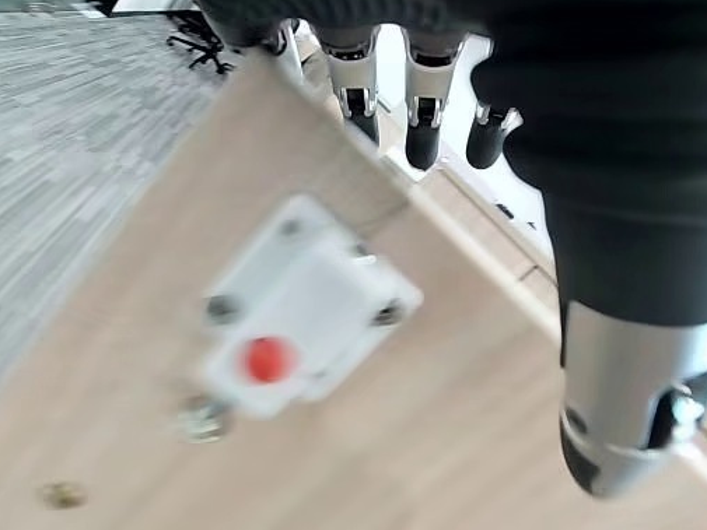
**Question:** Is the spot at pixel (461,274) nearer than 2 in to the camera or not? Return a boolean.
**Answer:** False

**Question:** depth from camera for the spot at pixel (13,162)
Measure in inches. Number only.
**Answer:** 52.4

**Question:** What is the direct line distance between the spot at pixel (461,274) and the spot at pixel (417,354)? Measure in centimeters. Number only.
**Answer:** 2.1

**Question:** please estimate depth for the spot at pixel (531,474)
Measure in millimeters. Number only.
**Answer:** 105

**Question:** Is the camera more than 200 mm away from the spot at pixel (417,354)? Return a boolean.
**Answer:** False

